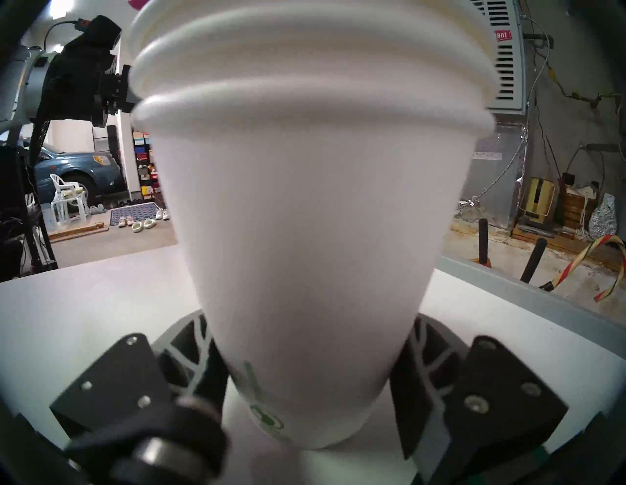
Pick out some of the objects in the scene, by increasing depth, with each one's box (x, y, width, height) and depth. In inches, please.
yellow box: [525, 178, 30, 46]; 32.9 in
dark door mat: [110, 202, 49, 24]; 137.0 in

